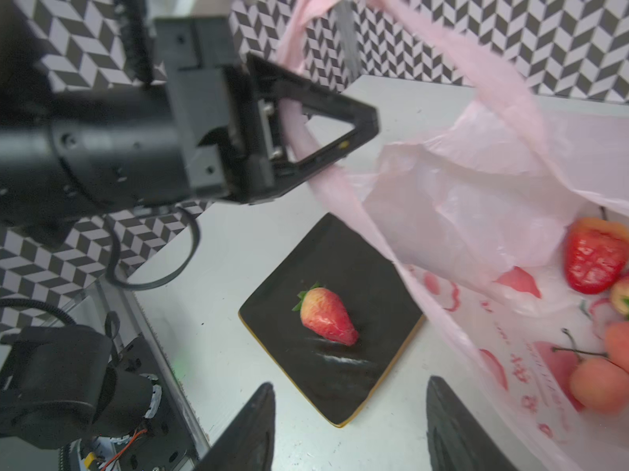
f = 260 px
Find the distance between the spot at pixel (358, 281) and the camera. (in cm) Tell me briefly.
It's 33.7cm away.

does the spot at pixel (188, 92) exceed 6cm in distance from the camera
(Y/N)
Y

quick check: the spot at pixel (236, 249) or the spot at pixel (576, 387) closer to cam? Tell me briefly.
The spot at pixel (576, 387), it seems.

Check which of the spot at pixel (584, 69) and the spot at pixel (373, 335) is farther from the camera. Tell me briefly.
The spot at pixel (584, 69) is further away.

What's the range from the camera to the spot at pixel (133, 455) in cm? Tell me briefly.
That's 30.1cm.

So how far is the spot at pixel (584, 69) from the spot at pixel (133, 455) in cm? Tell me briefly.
About 78.8cm apart.

